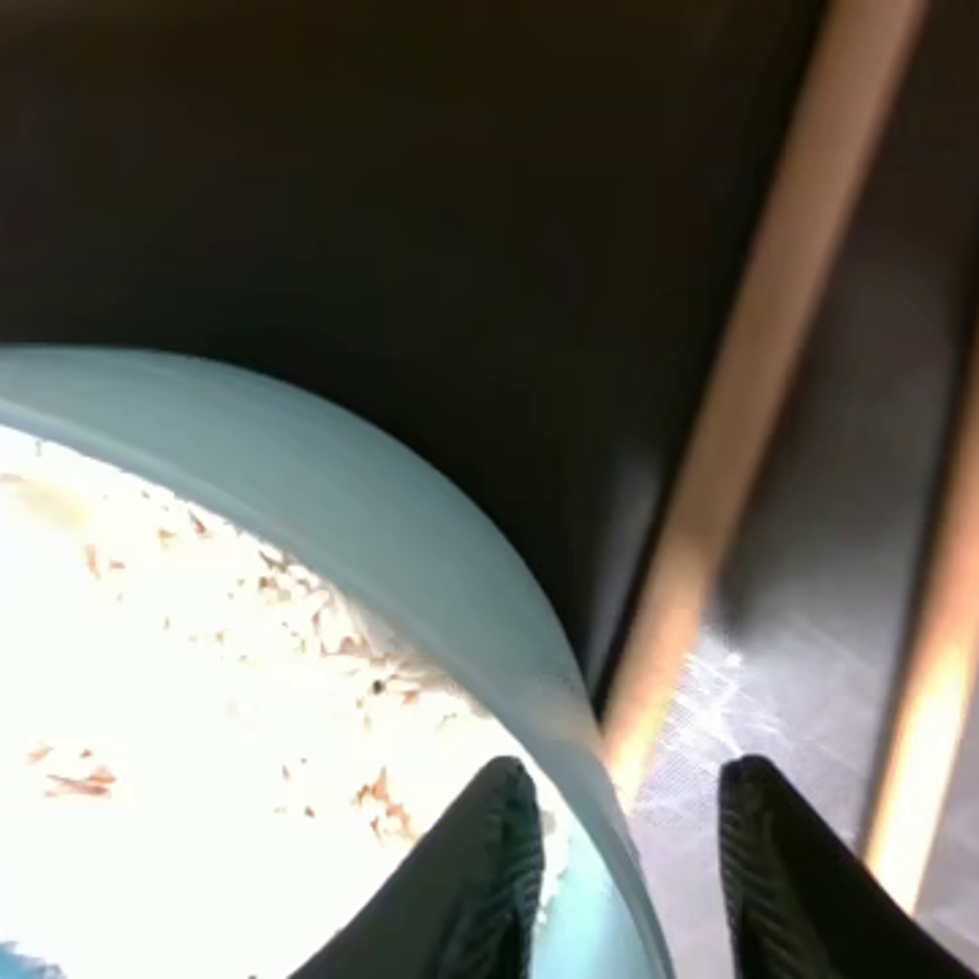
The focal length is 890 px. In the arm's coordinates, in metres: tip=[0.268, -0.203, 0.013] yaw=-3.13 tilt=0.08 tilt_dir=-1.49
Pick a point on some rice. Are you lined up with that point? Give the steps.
Rice: at (161, 773)
Going straight down, the gripper lands at: (612, 690)
Error right in the picture ≈ -0.055 m
Error up in the picture ≈ -0.005 m
Picture right, in the arm's axes = (cos(yaw), sin(yaw)) = (cos(-3.13), sin(-3.13)) = (-1.000, -0.012)
Picture up, in the arm's axes = (-sin(yaw), cos(yaw)) = (0.012, -1.000)
Move = error right · picture right + error up · picture up = -0.055 · (-1.000, -0.012) + (-0.005) · (0.012, -1.000) = (0.055, 0.006) m
Goal = tip + move = (0.268, -0.203) + (0.055, 0.006) = (0.323, -0.197) m
Length of the move = √(0.055² + 0.006²) = 0.055 m
Lined up (within 0.02 m)? 0.055 ≥ 0.02, so no
